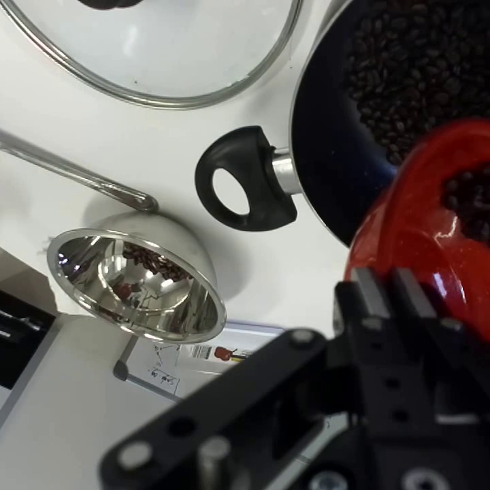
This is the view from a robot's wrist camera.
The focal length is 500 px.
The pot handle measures 2.2 inches across.
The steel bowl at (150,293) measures 7.0 inches across.
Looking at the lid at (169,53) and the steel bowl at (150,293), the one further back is the steel bowl.
